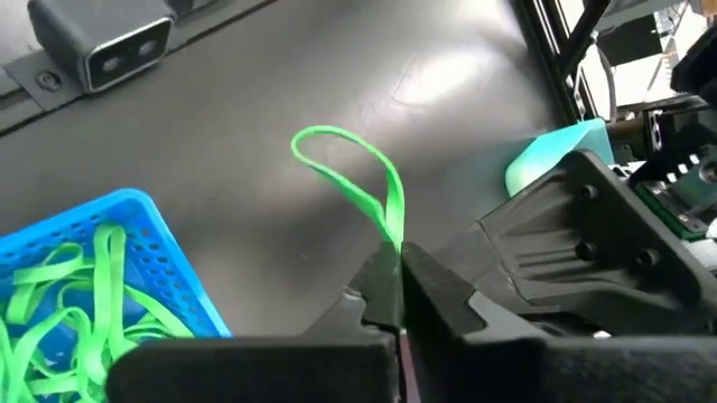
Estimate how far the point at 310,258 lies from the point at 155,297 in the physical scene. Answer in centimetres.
about 10.0 centimeters
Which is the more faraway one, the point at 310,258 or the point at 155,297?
the point at 310,258
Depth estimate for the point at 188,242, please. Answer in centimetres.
about 20.9 centimeters
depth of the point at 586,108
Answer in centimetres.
about 50.9 centimeters
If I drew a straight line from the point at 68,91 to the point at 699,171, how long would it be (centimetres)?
about 25.3 centimeters
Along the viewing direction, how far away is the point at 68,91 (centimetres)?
about 17.6 centimeters
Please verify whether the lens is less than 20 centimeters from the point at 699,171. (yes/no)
yes
